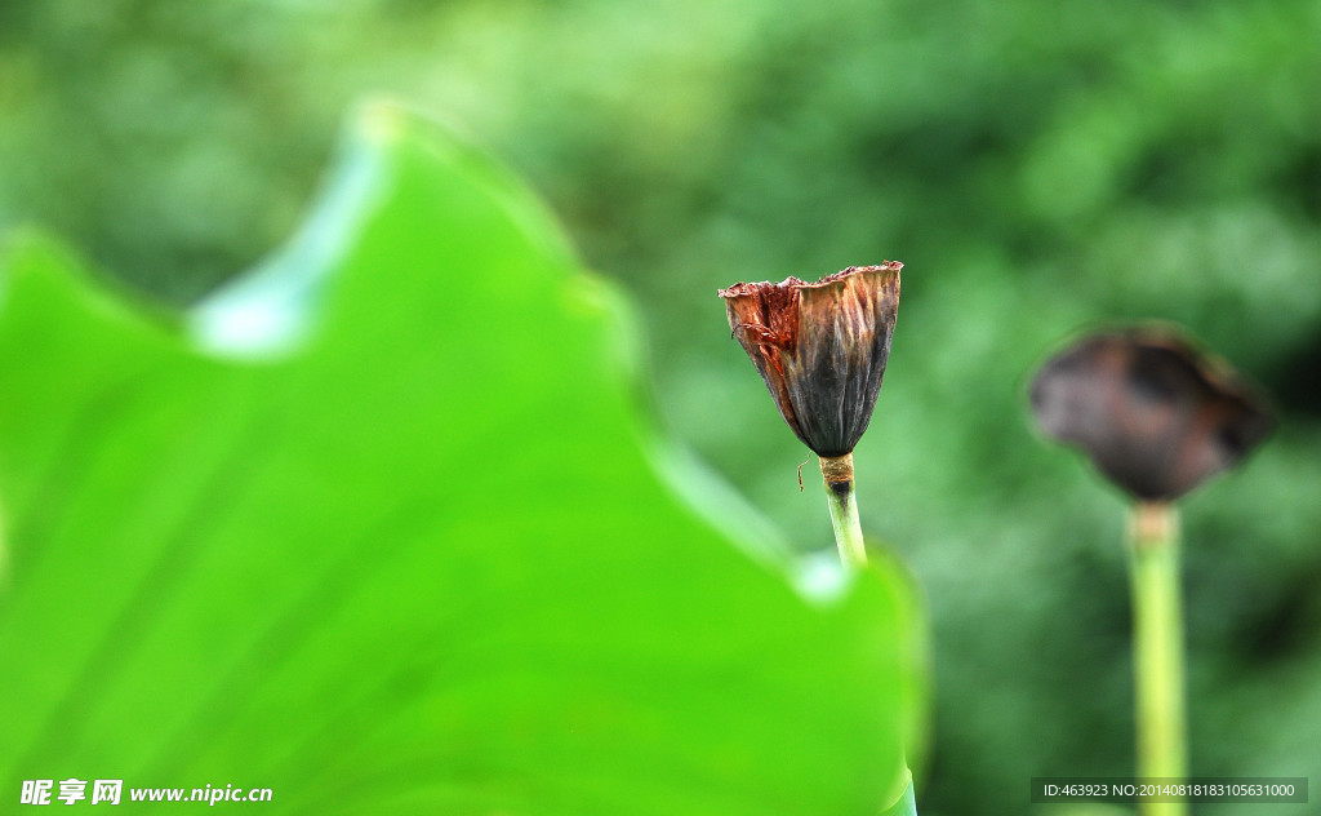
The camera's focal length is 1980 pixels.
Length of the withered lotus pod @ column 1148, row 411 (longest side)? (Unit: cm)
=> 11.3 cm.
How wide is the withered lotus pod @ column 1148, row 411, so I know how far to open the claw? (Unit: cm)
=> 8.0 cm.
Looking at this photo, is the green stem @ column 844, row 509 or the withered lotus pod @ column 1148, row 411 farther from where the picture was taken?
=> The withered lotus pod.
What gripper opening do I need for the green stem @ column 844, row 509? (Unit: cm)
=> 0.9 cm.
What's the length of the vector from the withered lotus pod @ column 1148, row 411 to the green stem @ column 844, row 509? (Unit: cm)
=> 29.5 cm.
